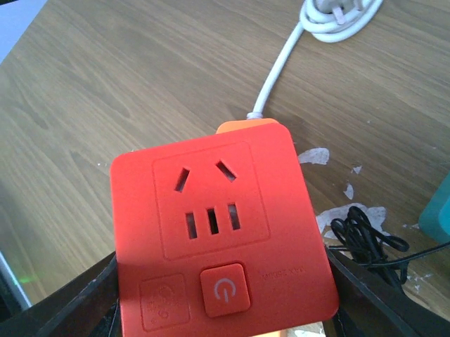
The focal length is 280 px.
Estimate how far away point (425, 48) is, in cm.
20.1
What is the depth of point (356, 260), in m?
0.170
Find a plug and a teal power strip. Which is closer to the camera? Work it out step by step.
Plug: pixel (221, 250), depth ~ 7.8 cm
Teal power strip: pixel (434, 217), depth ~ 15.6 cm
Depths: 7.8 < 15.6
Answer: plug
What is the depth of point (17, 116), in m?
0.339
